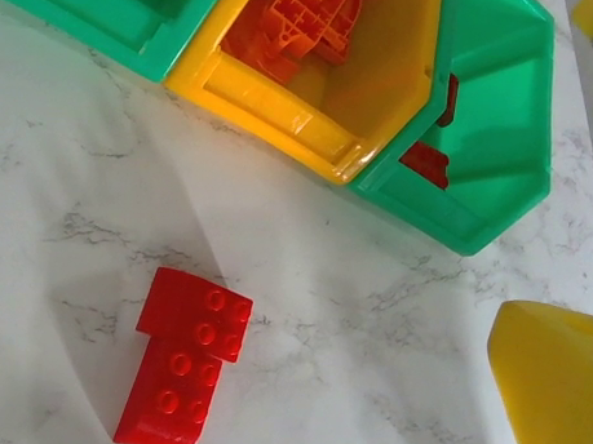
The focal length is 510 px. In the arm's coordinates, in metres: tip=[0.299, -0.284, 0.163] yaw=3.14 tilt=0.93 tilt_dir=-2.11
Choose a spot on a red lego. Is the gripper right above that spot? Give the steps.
Red lego: at (184, 377)
Spot straight below the gripper: (39, 305)
Gap right in the image ≈ 0.060 m
Gap up in the image ≈ -0.030 m
Image right, in the arm's axes = (cos(yaw), sin(yaw)) = (cos(3.14), sin(3.14)) = (-1.000, 0.002)
Image up, in the arm's axes = (-sin(yaw), cos(yaw)) = (-0.002, -1.000)
Move = gap right × image right + gap up × image up = 0.060 × (-1.000, 0.002) + (-0.030) × (-0.002, -1.000) = (-0.060, 0.030) m
New position = tip + move = (0.299, -0.284) + (-0.060, 0.030) = (0.239, -0.254) m
Length of the move = √((-0.060)² + 0.030²) = 0.067 m
Lined up (within 0.02 m)? 0.067 ≥ 0.02, so no
